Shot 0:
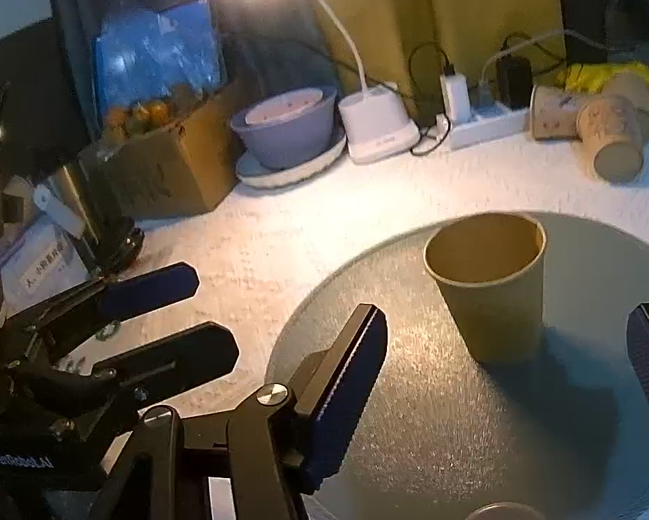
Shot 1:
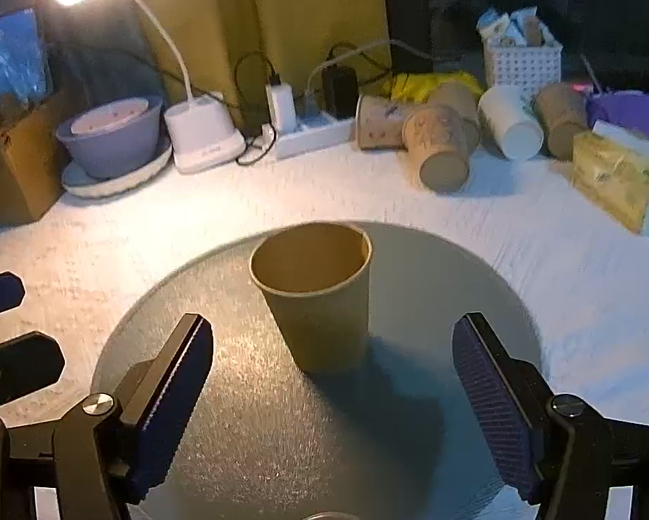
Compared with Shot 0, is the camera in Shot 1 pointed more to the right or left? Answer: right
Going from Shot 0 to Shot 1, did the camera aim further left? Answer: no
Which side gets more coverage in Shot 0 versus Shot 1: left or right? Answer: left
